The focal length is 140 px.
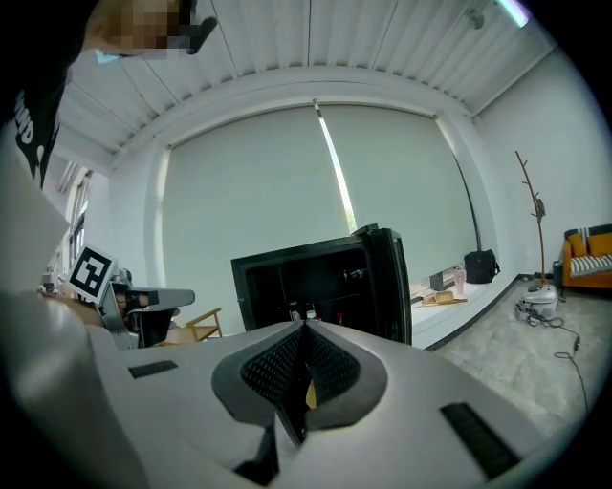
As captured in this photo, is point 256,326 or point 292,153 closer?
point 256,326

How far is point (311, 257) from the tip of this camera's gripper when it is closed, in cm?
25.3

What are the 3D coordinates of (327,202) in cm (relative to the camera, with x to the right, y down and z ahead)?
(18.2, -34.4, 114.9)

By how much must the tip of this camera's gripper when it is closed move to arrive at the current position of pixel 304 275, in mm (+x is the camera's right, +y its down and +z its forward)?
(3, 90, 557)

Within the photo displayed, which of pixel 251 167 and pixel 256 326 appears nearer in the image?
pixel 256 326

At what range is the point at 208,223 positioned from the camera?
3.675 feet

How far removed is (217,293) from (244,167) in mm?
1133

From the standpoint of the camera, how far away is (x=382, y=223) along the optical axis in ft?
3.721

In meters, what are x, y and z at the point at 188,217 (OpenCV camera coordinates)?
(-1.083, -0.258, 1.122)

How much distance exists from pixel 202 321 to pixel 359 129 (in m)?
2.371

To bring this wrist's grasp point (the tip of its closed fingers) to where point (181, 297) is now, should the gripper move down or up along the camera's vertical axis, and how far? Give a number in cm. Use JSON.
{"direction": "down", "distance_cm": 2.4}

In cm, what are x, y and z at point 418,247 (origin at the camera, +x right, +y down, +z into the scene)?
(103.2, 2.7, 112.5)

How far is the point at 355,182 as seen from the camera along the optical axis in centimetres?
116.3

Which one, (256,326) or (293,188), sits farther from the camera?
(293,188)

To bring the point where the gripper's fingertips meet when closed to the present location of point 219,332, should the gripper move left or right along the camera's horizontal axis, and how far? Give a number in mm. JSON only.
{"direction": "left", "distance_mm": 586}

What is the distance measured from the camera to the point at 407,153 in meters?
1.216

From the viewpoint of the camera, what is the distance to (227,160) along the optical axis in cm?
117.0

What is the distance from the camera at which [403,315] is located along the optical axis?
279 millimetres

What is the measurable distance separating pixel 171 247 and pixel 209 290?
594 mm

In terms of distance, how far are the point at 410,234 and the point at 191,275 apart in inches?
78.55

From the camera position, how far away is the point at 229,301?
42.18 inches

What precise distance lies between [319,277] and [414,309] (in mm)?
1026

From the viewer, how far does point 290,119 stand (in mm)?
1217

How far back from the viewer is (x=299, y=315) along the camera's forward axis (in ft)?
1.972

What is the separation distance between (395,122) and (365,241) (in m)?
1.947
